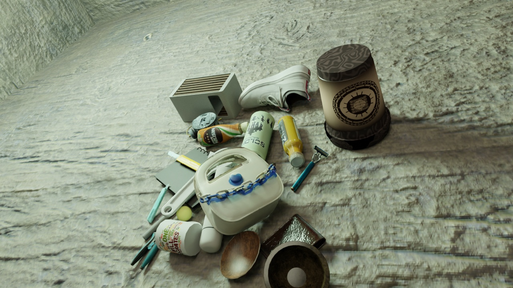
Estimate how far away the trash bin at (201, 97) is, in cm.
131.6
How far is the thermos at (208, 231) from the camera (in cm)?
91.0
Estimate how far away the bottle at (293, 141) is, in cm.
102.3
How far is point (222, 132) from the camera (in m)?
1.13
